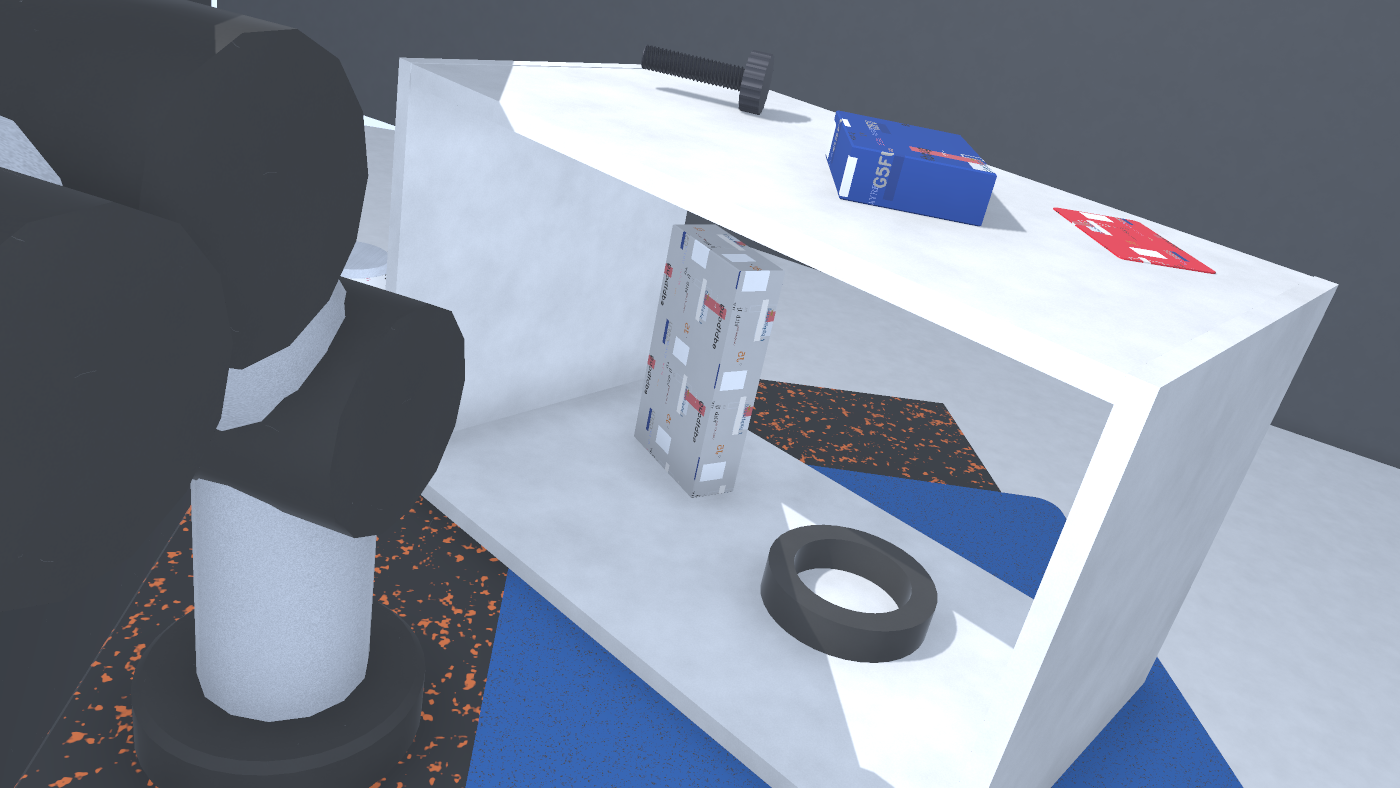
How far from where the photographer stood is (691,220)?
434.0 centimetres

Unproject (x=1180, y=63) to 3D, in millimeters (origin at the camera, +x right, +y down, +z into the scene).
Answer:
(1557, -1071, 3347)

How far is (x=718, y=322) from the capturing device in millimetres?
693

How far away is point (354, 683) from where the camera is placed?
48.8cm

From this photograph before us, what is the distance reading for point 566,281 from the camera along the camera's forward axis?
78.2 centimetres

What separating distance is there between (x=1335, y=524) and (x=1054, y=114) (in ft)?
5.21

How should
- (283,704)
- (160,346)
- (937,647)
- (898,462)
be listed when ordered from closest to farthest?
(160,346), (283,704), (937,647), (898,462)

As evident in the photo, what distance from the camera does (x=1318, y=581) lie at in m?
2.64

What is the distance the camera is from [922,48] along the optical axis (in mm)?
3698

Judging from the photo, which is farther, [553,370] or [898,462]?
[898,462]

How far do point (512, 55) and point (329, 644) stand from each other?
4373mm

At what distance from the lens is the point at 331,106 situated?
1.027ft

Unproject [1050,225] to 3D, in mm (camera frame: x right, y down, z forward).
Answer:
(185, -89, 547)

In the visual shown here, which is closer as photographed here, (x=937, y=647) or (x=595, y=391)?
(x=937, y=647)

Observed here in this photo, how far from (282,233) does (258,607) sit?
0.20 meters

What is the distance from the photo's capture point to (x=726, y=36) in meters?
4.02

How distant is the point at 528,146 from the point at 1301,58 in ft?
10.83
